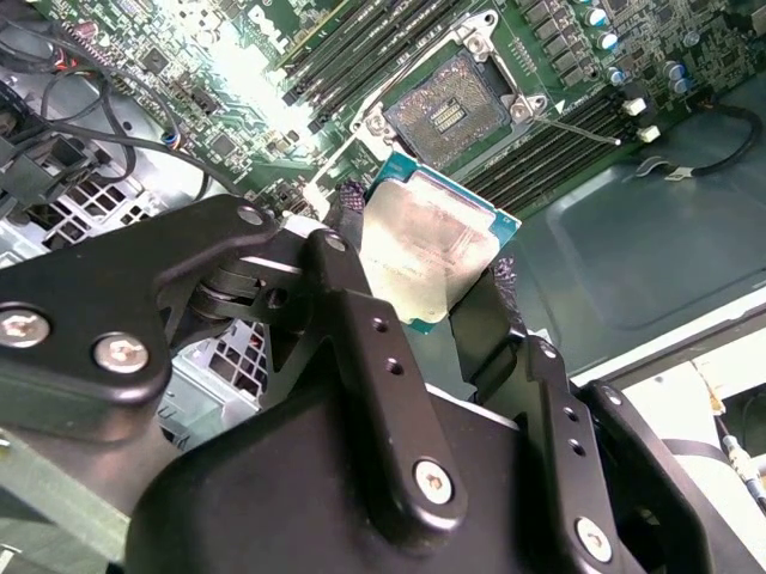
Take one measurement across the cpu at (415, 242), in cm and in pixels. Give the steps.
True span ≈ 4.2 cm
Opposite edges: (363, 211), (476, 280)
Span in pixels = sqrt((476 - 363)^2 + (280 - 211)^2) = 132 px
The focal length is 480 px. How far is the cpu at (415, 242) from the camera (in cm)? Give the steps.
Distance = focal length * true span / span in pixels = 480 * 4.2 / 132 = 15.3 cm
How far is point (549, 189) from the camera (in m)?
0.307
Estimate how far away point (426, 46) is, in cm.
26.2
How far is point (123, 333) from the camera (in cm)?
6.6
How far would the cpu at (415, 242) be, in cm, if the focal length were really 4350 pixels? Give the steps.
Distance = focal length * true span / span in pixels = 4350 * 4.2 / 132 = 138.4 cm
